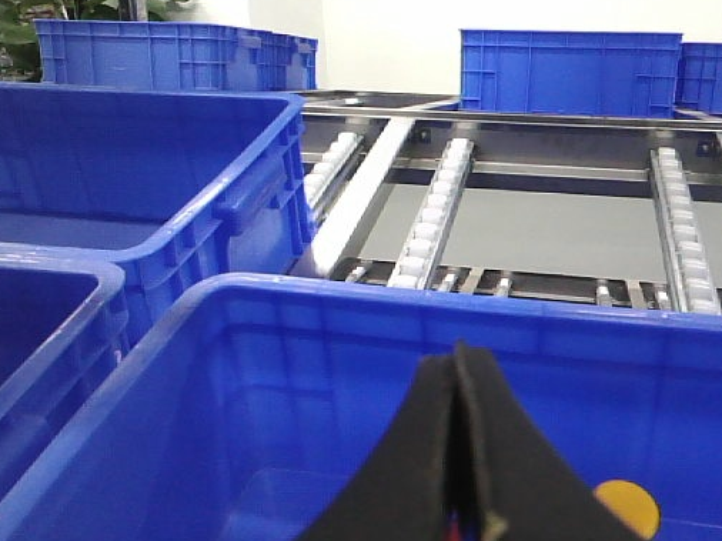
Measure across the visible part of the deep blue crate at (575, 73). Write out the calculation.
Actual size ≈ 42.4 cm
Opposite edges: (463, 68), (675, 76)
Size in pixels = sqrt((675 - 463)^2 + (76 - 68)^2) = 212 px
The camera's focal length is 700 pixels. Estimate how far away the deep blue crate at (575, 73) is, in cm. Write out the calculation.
Depth = focal length * actual size / size in pixels = 700 * 42.4 / 212 = 140.0 cm
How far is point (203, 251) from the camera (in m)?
0.546
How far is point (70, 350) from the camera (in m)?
0.394
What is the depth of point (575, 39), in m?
1.409
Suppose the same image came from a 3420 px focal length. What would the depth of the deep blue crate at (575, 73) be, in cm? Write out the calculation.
Depth = focal length * actual size / size in pixels = 3420 * 42.4 / 212 = 684.0 cm
